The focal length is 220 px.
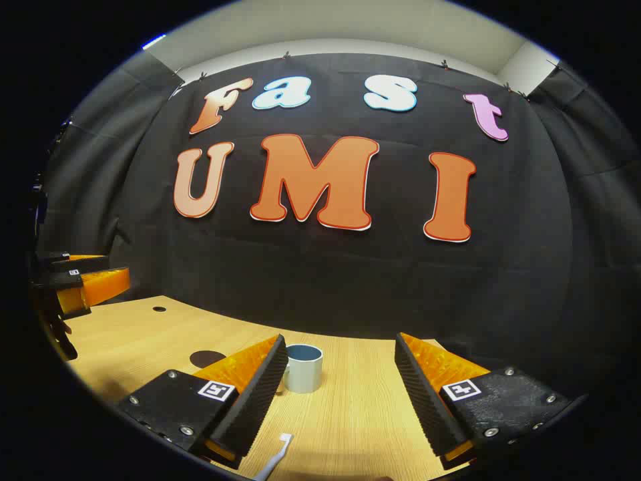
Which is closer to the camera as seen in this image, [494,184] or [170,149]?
[494,184]

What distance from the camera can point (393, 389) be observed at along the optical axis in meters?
0.32

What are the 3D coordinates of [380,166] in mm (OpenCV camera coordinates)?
(174, -251, 584)

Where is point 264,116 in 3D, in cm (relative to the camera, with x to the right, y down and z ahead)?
(-21.5, -51.3, 64.2)

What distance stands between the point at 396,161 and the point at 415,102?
12.68 inches

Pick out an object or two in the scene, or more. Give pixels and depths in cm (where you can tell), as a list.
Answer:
- cup [304, 368]: 30.1 cm
- toothbrush [276, 457]

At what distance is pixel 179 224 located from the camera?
28.28 inches

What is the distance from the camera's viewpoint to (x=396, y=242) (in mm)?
587

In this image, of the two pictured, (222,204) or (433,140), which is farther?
(222,204)

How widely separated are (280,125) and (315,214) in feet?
1.27

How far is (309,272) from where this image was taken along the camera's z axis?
0.64 m

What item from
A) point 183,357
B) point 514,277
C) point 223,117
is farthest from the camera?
point 223,117

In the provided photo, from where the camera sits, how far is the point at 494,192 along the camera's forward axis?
51.9cm

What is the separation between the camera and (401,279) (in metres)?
0.59

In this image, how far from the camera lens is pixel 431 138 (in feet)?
1.84

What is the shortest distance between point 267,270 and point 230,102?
0.80m

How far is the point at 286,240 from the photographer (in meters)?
0.64

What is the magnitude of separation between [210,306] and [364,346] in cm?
57.4
